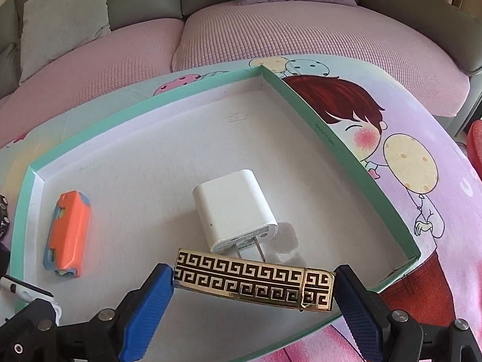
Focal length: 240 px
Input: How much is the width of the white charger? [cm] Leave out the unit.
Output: 4.0
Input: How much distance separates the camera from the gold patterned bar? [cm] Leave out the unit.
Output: 10.7
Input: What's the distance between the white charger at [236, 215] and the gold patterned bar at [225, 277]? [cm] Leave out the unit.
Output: 4.0
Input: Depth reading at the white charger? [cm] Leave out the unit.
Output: 13.5
